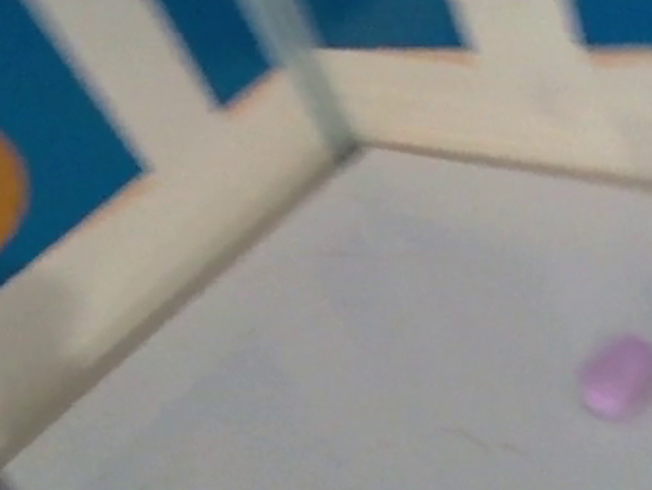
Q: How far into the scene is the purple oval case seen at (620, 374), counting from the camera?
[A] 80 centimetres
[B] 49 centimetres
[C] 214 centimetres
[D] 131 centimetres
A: B
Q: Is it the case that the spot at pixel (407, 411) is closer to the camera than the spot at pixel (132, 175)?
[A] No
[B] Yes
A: B
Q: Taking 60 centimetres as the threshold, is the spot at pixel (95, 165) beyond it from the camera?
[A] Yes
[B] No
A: A
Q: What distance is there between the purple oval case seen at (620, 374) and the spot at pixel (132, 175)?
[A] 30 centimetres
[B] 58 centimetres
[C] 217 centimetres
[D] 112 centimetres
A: B
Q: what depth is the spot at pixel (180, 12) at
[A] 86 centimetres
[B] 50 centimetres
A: A
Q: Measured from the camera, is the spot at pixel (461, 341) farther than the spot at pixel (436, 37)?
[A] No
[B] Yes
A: A
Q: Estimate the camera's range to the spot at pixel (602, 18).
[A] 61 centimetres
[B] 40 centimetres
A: A
